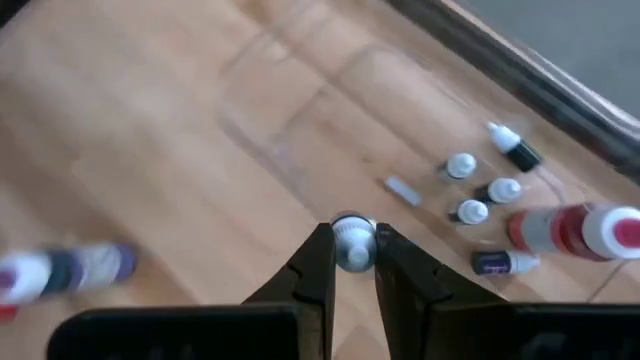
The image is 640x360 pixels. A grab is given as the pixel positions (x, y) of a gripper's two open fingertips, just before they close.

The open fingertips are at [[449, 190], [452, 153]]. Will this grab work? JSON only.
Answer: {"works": true}

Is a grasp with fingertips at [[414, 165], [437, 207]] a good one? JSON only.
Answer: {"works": false, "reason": "misses"}

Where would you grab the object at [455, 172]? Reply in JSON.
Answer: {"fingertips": [[436, 152], [463, 192]]}

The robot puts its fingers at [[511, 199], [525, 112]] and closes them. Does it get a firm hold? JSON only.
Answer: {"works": false, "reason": "blocked"}

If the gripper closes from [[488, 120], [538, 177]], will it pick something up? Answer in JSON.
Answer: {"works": false, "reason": "blocked"}

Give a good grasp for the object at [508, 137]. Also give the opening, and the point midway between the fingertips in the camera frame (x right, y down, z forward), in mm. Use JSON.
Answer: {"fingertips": [[493, 164], [528, 134]], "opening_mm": 40, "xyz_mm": [156, -27, 272]}

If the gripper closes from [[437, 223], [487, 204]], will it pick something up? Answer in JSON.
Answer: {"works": false, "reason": "blocked"}

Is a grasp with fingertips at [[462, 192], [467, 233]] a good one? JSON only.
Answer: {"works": true}

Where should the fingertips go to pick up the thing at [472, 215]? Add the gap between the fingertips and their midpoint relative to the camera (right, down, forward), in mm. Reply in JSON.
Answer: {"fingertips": [[457, 189], [466, 237]], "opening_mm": 39, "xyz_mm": [110, 26, 263]}

